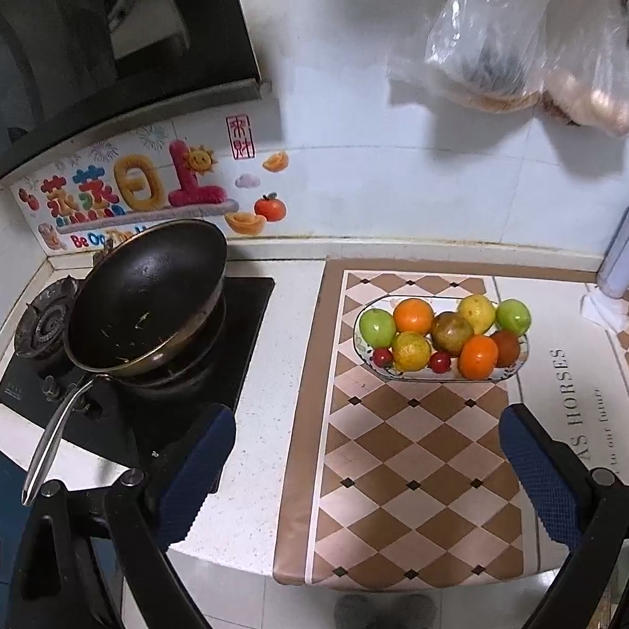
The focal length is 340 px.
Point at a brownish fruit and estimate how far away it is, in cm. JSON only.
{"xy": [449, 331], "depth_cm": 46.1}
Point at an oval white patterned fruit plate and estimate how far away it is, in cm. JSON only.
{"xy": [364, 348], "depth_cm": 50.0}
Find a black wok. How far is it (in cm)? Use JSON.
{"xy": [148, 297], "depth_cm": 51.2}
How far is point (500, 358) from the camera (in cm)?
45.5
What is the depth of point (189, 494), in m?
0.075
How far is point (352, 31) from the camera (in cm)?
34.5
